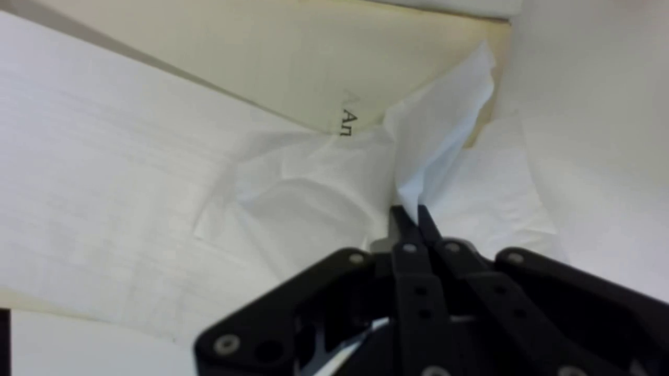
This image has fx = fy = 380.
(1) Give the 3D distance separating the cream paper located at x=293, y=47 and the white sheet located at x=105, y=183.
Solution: 118 millimeters.
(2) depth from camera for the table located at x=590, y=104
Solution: 193 millimeters.
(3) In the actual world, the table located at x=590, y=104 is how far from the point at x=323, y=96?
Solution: 134 millimeters.
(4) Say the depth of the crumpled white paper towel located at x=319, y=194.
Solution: 186 millimeters.
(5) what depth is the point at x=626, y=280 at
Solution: 213 millimeters.
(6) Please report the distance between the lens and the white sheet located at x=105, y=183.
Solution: 197 millimeters.
